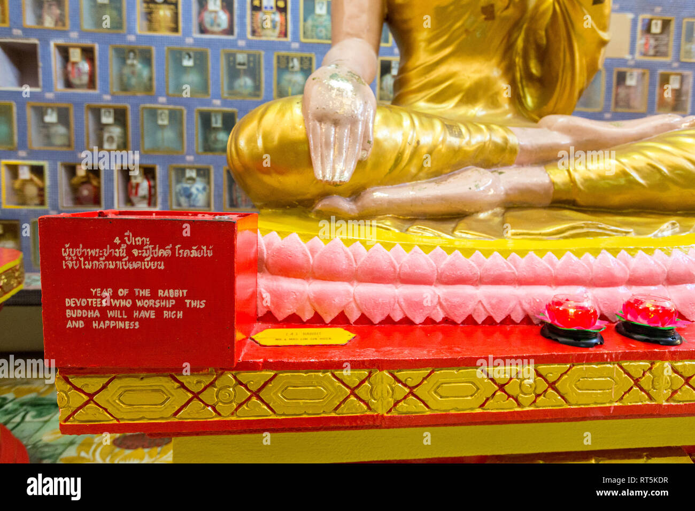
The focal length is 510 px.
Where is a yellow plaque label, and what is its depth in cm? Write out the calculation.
Location: (302, 337)
Opposite edges: (251, 337), (354, 335)
Size in pixels = √((354 - 251)² + (337 - 335)²) = 103 px
Real size ≈ 14.9 cm
Depth = focal length × real size / size in pixels = 510 × 14.9 / 103 = 73.8 cm
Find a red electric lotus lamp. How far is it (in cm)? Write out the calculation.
Location: (650, 320)
Opposite edges: (617, 312), (688, 324)
Size in pixels = √((688 - 617)² + (324 - 312)²) = 72 px
Real size ≈ 10.7 cm
Depth = focal length × real size / size in pixels = 510 × 10.7 / 72 = 75.8 cm
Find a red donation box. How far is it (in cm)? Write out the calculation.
Location: (147, 289)
Opposite edges: (43, 293), (256, 283)
Size in pixels = √((256 - 43)² + (293 - 283)²) = 213 px
Real size ≈ 25.9 cm
Depth = focal length × real size / size in pixels = 510 × 25.9 / 213 = 62.0 cm
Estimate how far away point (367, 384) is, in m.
0.69
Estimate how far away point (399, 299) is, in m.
0.80
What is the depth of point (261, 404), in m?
0.68
